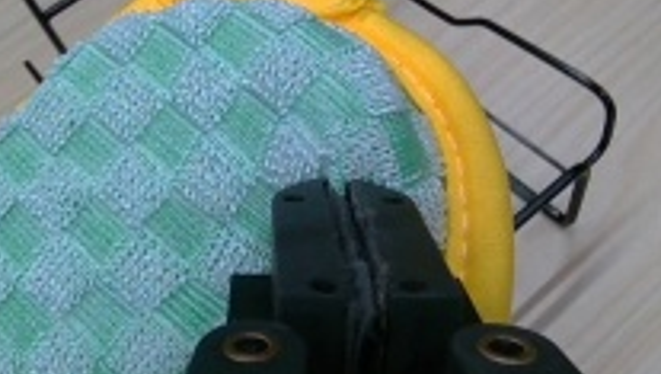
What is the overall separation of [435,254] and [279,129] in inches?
1.82

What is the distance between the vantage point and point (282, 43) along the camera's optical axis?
13.3 centimetres

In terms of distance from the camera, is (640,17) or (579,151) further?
(640,17)

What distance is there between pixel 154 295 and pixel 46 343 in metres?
0.023

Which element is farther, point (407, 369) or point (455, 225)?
point (455, 225)

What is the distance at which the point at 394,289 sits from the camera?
3.20 inches

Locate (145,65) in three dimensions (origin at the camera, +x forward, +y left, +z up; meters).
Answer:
(0.138, 0.038, 0.025)

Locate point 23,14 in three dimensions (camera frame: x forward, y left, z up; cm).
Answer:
(39.5, 18.0, 10.1)

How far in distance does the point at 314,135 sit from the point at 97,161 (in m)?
0.043

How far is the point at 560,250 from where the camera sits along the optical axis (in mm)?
267

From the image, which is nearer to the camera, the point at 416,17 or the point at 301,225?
the point at 301,225

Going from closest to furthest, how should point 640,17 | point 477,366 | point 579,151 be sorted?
point 477,366 < point 579,151 < point 640,17

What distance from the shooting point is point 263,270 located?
4.50 inches

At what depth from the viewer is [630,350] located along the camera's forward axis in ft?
0.801

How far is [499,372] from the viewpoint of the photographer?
0.231ft

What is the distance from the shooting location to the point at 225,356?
0.070 m

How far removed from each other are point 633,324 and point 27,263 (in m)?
0.206

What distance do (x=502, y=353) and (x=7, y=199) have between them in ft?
0.335

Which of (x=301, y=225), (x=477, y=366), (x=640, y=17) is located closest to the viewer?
(x=477, y=366)

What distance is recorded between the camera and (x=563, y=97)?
30.4 cm

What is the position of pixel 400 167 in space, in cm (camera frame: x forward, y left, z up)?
(12.6, -1.2, 0.3)

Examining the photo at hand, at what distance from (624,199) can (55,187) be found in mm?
219

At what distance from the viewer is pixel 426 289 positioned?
82mm
